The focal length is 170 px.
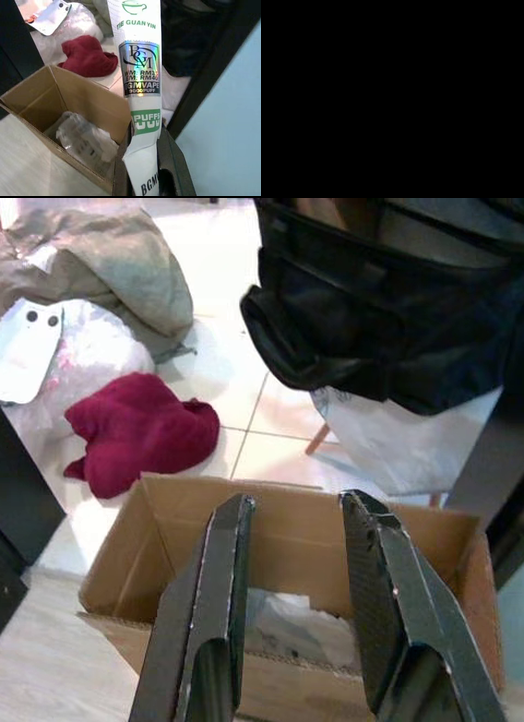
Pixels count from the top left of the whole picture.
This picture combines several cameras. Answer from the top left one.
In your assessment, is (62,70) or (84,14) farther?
(84,14)

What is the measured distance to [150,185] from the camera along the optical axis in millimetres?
64

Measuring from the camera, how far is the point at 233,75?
0.16 metres

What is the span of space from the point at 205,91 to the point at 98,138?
0.53 m

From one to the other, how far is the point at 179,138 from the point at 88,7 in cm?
113.5

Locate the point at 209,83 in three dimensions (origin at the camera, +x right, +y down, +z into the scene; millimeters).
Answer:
(89, -13, 189)

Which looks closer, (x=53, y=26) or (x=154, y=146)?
(x=154, y=146)

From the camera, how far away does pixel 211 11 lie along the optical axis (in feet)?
1.16

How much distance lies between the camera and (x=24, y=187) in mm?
670

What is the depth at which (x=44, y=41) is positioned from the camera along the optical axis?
3.381 ft

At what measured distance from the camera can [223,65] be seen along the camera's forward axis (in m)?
0.16

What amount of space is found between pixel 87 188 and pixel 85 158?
191mm

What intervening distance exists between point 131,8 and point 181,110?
21.8 cm

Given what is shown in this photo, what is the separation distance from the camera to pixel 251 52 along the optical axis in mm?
138

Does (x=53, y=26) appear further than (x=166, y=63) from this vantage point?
Yes

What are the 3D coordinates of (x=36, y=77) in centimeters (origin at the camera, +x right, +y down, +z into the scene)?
(-29.9, -5.6, 52.1)

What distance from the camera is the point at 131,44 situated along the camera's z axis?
0.07 metres
